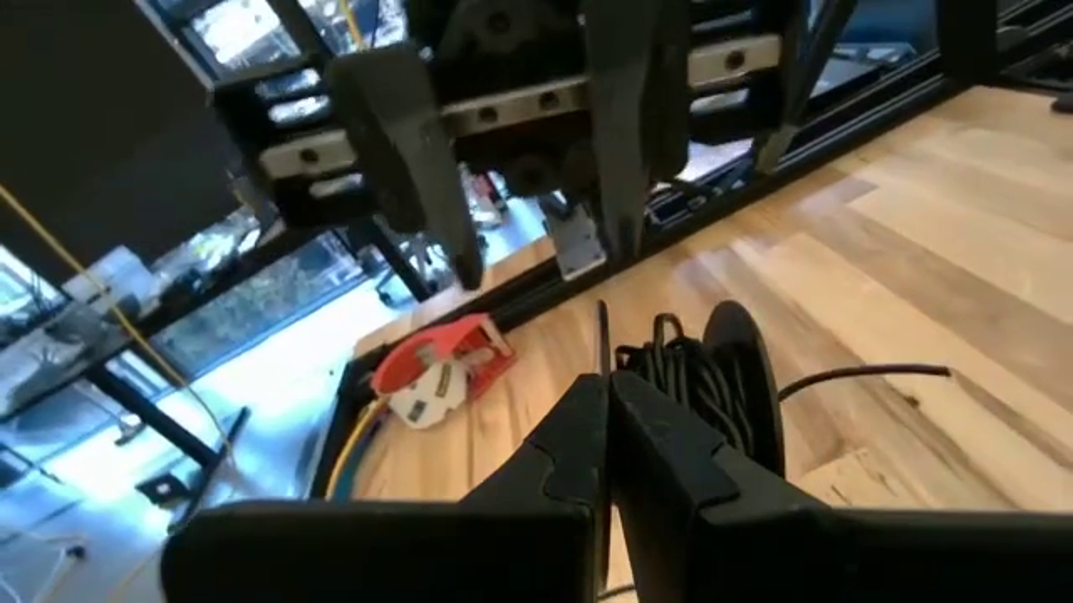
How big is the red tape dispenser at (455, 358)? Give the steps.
True span ≈ 12.3 cm
Endpoints: (388, 404), (496, 331)
Span in pixels = √((496 - 388)² + (404 - 331)²) = 130 px
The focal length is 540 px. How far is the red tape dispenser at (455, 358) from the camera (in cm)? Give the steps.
Distance = focal length × true span / span in pixels = 540 × 12.3 / 130 = 51.1 cm
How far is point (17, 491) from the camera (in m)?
3.64
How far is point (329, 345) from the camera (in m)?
3.08
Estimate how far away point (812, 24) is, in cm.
48.4
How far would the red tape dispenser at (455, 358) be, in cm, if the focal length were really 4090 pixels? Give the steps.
Distance = focal length × true span / span in pixels = 4090 × 12.3 / 130 = 387.0 cm
